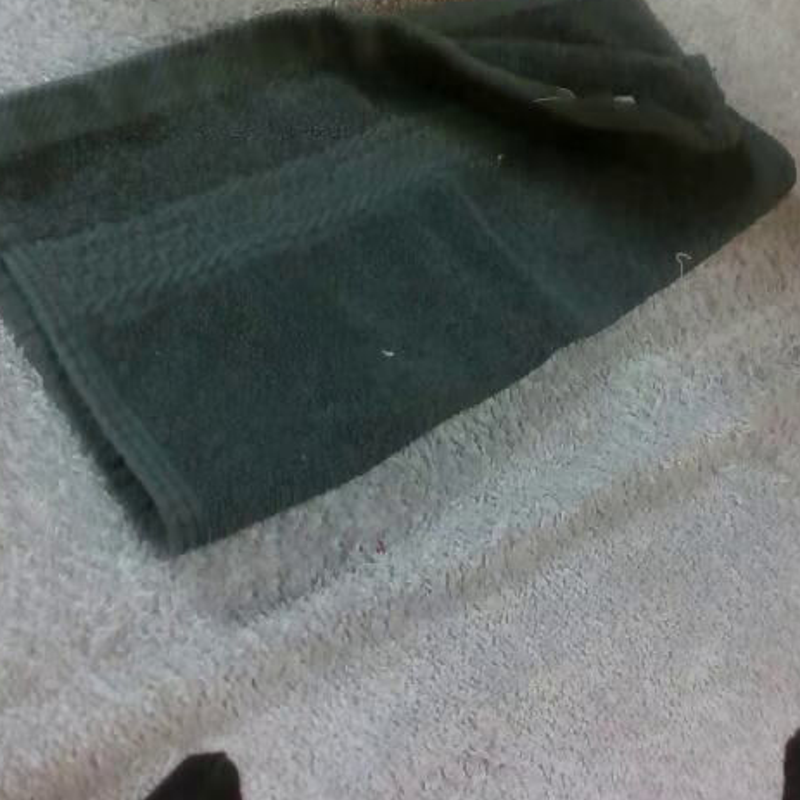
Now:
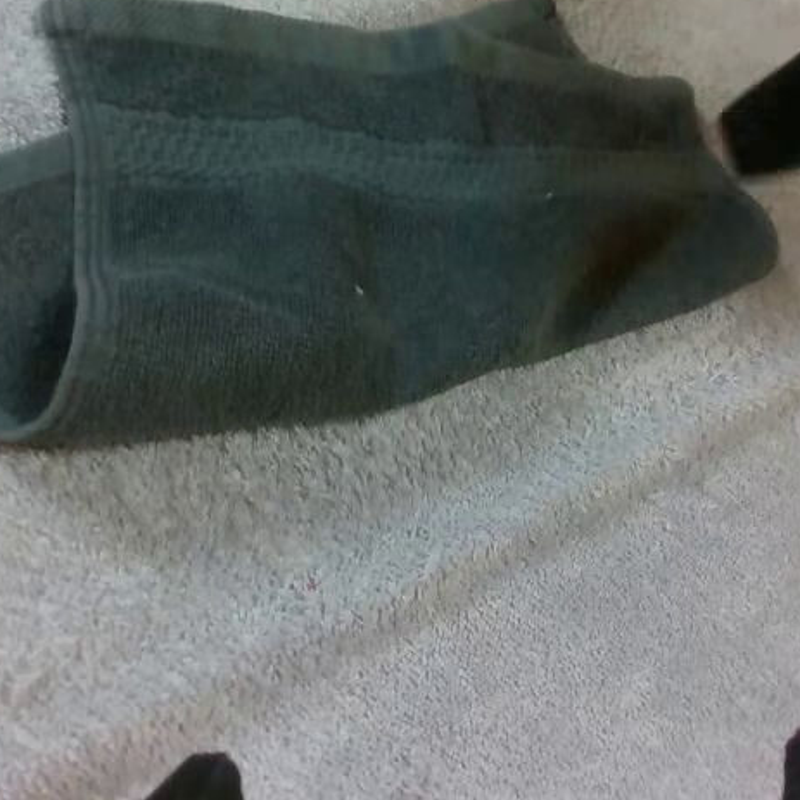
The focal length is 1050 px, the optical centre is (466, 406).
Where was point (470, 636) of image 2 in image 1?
[538, 604]
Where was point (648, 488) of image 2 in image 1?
[719, 461]
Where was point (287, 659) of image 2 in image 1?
[357, 619]
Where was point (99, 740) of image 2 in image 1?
[174, 692]
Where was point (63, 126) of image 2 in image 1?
moved
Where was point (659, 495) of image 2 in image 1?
[729, 468]
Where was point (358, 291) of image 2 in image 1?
moved
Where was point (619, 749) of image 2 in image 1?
[686, 721]
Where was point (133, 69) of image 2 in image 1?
moved
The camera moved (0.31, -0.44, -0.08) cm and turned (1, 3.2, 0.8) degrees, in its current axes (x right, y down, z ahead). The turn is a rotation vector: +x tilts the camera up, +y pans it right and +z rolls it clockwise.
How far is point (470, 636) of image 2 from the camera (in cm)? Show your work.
Same point in image 1: (538, 604)
Lens distortion: small
Without the rotation = (538, 604) rotated by (-1, -3.2, -0.8) degrees = (482, 622)
Parallax in y = 622 - 636 = -14 px
Pixels from centre = 622 - 406 = 216 px
Depth = (focal length * move down - pixels from centre * move ahead) / parallax = (1050 * (-0.44) - 216 * (-0.08)) / (-14) = (-462 - (-17.28)) / (-14) = -444.72 / (-14) = 31.8 cm
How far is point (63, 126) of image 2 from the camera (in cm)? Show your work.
Same point in image 1: it moved, so can't triangulate
Estimated depth ~ 30.0 cm
